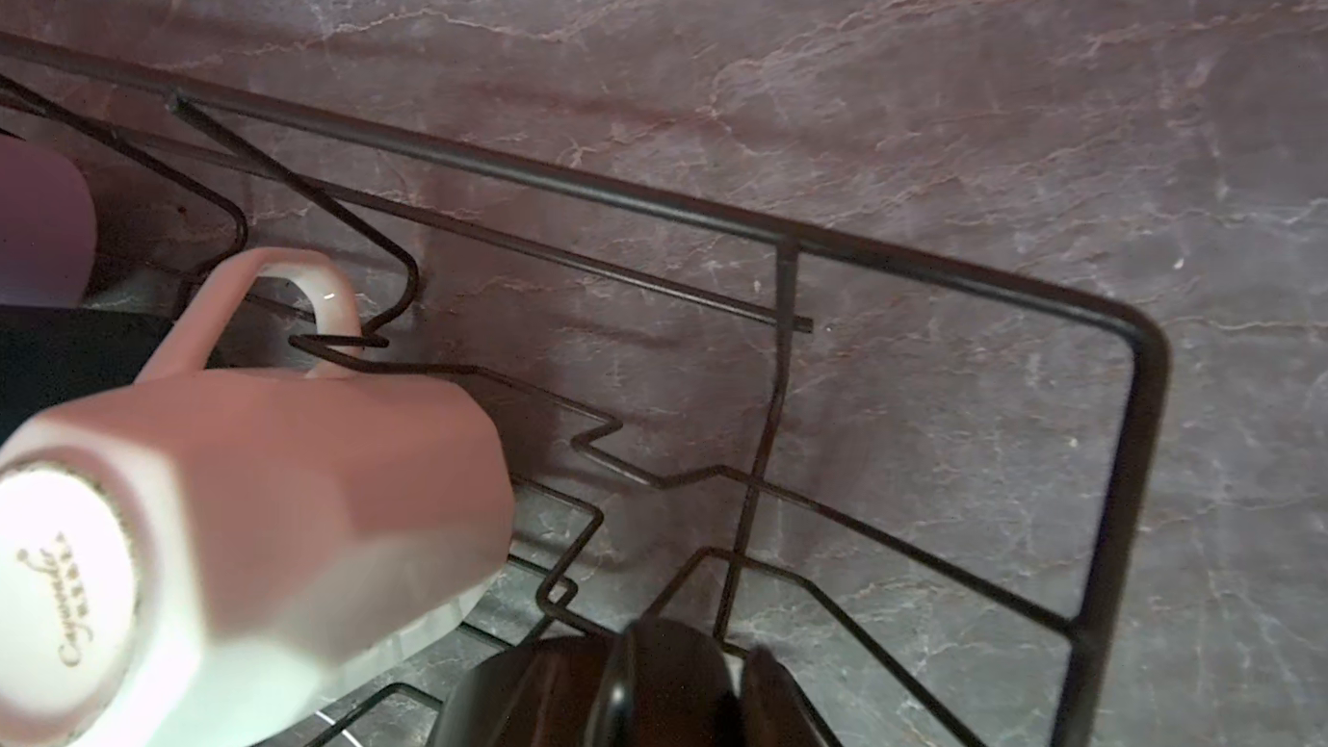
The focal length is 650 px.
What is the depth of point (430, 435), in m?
0.174
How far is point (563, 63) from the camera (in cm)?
25.2
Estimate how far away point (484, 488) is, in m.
0.190
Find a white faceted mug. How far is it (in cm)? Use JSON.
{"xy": [214, 541], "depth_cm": 11.2}
